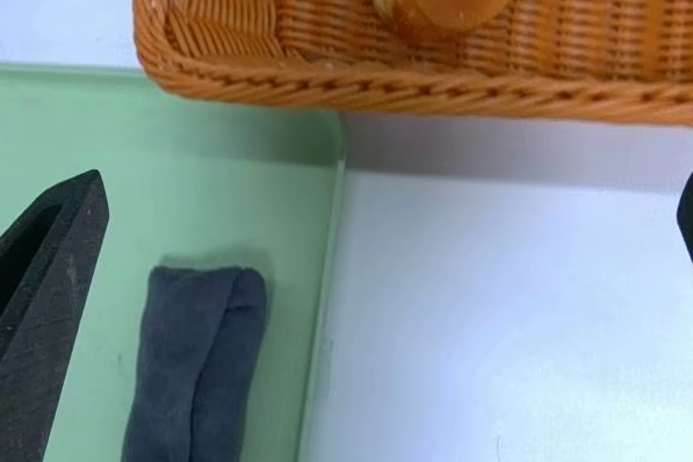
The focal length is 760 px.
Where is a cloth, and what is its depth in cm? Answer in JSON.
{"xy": [203, 326], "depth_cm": 33.6}
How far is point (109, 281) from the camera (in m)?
0.403
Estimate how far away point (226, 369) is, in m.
0.341
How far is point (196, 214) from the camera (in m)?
0.398
